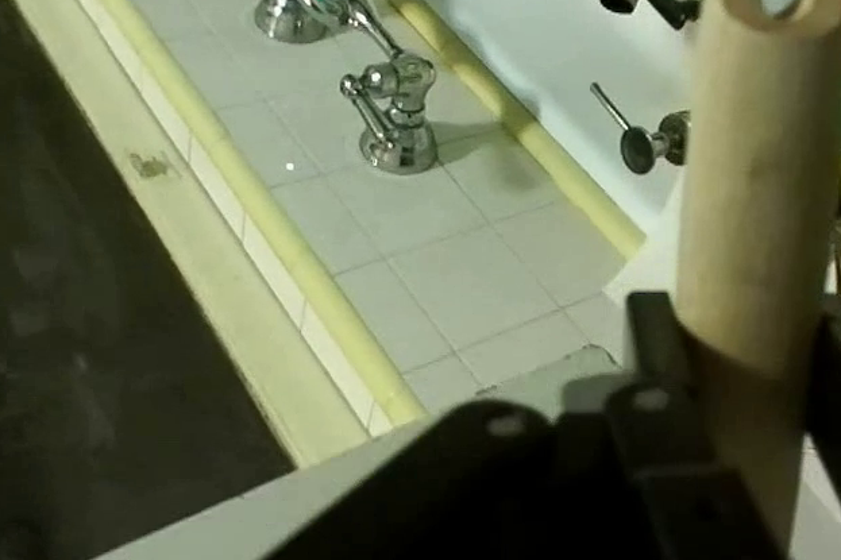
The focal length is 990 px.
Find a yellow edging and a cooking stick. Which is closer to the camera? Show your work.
Yellow edging: pixel (327, 301), depth ≈ 77.4 cm
Cooking stick: pixel (771, 58), depth ≈ 13.3 cm
Compare the depths: 13.3 < 77.4
Closer to the camera: cooking stick
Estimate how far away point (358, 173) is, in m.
0.869
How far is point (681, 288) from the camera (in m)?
0.155
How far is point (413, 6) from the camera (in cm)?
104.5
